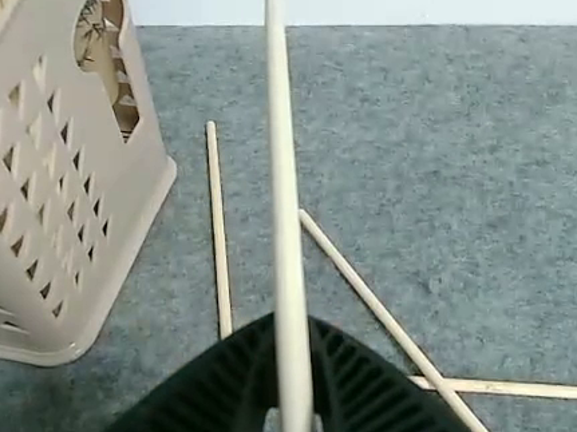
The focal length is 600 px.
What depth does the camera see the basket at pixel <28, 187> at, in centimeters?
23.5 centimeters, roughly.

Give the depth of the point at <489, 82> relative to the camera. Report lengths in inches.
About 16.1 inches from the camera.

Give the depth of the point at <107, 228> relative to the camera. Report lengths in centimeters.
Roughly 30.0 centimeters from the viewpoint.

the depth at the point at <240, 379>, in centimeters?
About 10.5 centimeters.

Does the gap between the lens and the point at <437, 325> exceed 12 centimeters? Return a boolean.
true

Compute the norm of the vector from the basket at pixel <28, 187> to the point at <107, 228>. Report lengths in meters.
Around 0.068 meters, point to point.

